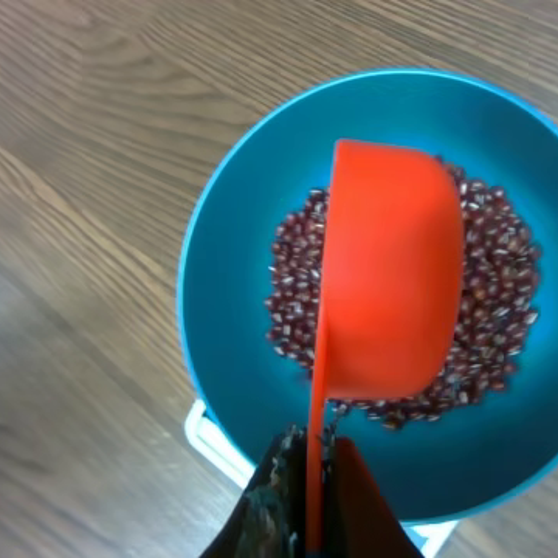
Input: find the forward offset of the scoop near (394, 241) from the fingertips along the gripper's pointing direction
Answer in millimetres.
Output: ~20 millimetres
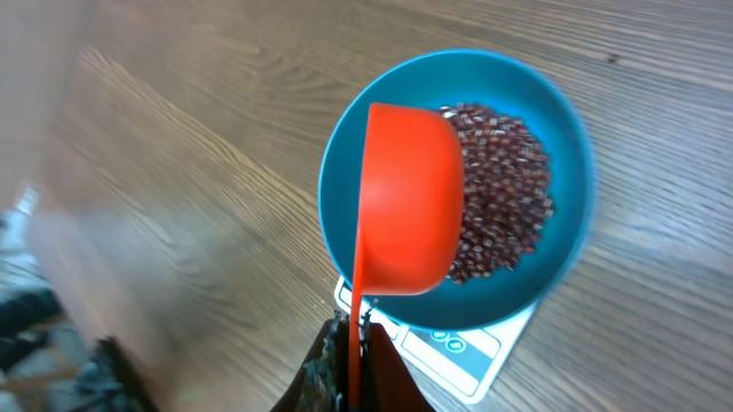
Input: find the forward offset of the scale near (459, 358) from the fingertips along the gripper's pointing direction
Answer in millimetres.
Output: ~140 millimetres
